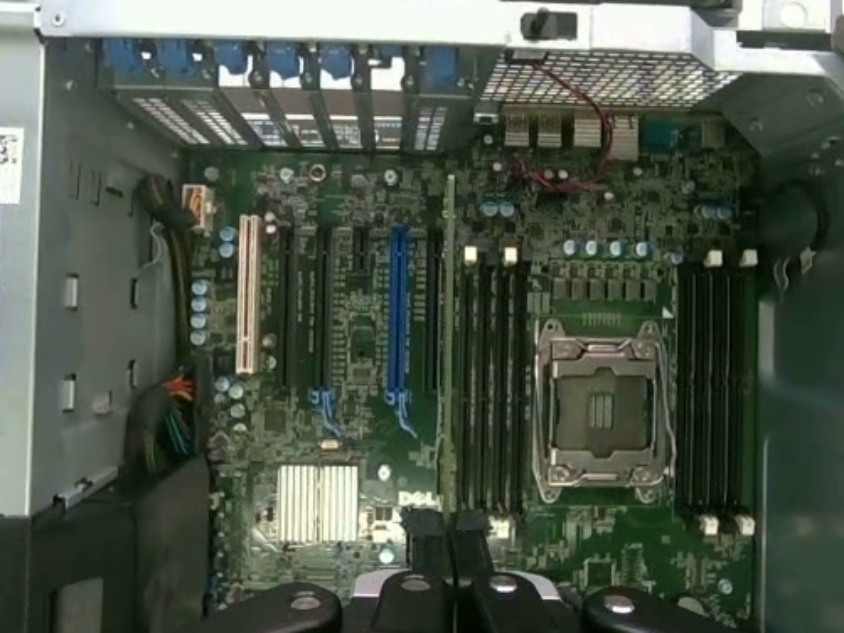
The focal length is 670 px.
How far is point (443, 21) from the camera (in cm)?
22.5
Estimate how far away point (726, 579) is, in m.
0.37
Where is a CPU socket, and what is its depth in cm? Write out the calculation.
Location: (602, 425)
Endpoints: (601, 339), (601, 485)
Apparent size = 485 - 339 = 146 px
Physical size ~ 8.2 cm
Depth = focal length * physical size / apparent size = 670 * 8.2 / 146 = 37.6 cm
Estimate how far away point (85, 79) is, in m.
0.25
